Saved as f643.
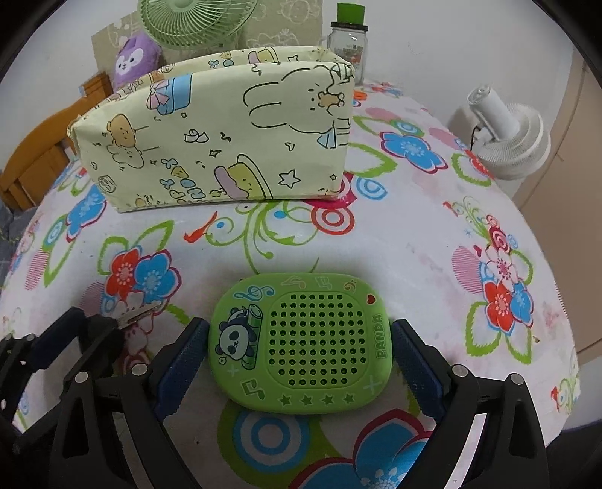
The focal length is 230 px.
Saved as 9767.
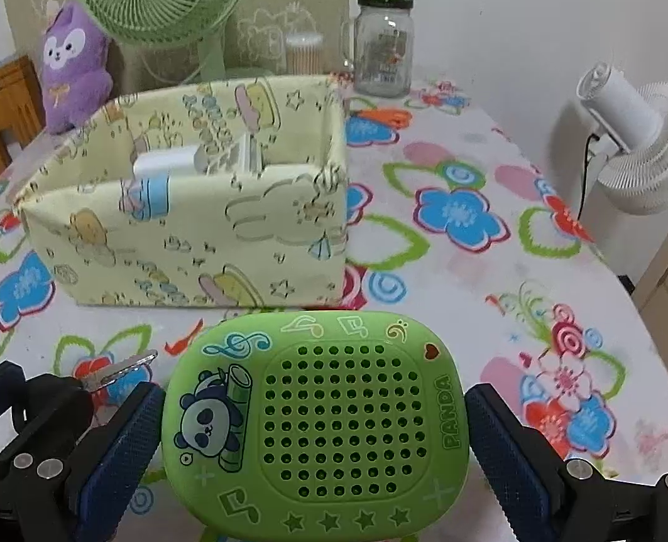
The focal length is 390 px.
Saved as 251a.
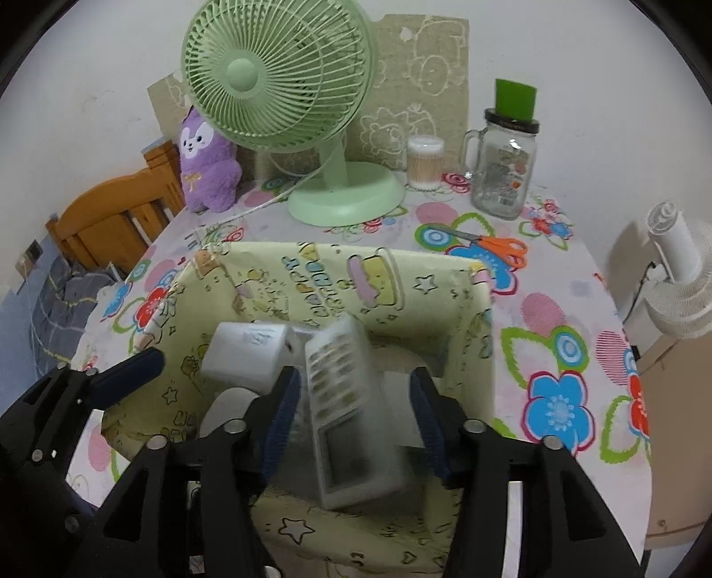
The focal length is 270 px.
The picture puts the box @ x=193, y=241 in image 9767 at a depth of nineteen centimetres.
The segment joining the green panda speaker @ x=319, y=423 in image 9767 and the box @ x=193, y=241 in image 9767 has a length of thirteen centimetres.
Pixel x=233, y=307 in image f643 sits eleven centimetres from the camera.
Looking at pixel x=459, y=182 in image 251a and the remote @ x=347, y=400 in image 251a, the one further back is pixel x=459, y=182 in image 251a.
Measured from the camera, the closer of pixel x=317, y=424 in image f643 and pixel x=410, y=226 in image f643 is pixel x=317, y=424 in image f643.
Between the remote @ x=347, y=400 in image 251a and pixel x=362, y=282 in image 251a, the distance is seven centimetres.
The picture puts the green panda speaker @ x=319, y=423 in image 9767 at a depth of ten centimetres.
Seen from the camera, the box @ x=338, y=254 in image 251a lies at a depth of sixteen centimetres.
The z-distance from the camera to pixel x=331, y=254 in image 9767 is twenty centimetres.
